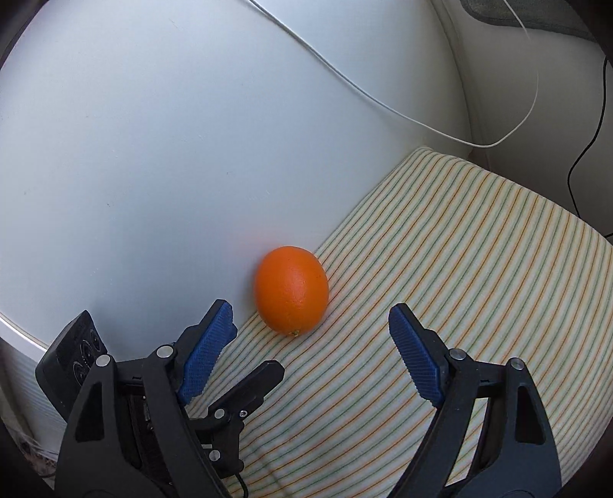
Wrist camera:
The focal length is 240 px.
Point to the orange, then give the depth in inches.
(292, 290), 6.6 inches
